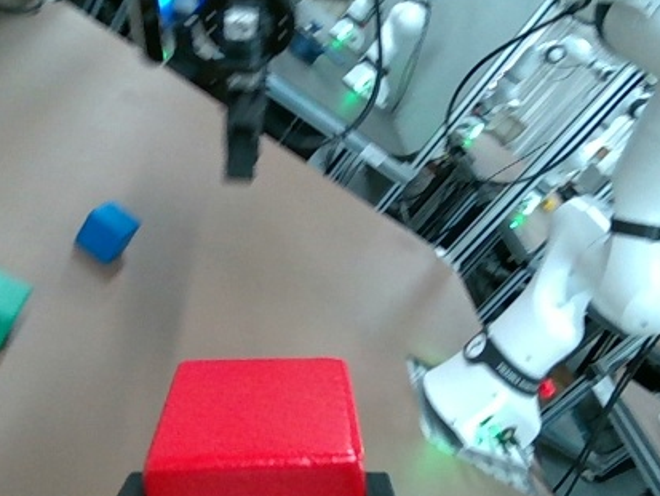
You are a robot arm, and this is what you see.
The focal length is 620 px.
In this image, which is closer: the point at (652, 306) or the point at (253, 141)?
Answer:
the point at (253, 141)
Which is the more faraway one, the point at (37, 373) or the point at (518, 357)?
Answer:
the point at (518, 357)
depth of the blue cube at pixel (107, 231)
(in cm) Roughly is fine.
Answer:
75 cm
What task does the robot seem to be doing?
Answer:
It seems to be picking up or moving coloured blocks on a table.
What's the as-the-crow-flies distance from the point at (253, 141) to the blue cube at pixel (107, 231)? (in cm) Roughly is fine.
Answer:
34 cm
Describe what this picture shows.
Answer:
A tilted view of a tan table with red, blue and green blocks on or above it, a white robot arm mounted at the right, and more robot arms and metal frames in the background.
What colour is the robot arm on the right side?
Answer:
It is mostly white with black bands.
